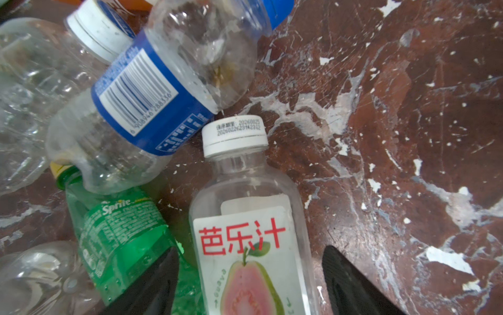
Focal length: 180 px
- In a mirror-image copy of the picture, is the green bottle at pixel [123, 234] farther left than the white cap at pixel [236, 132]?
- no
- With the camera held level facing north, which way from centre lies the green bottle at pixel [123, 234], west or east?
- west
